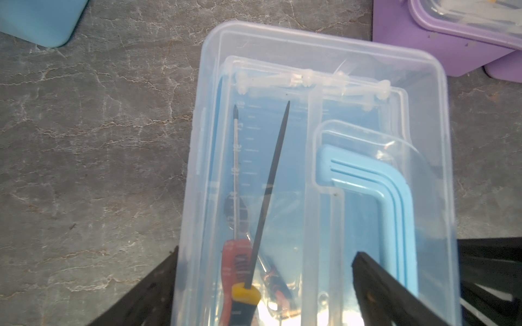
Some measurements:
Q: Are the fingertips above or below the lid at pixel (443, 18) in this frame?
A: below
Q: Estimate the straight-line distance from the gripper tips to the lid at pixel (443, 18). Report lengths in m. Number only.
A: 0.264
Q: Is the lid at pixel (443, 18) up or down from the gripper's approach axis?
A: up
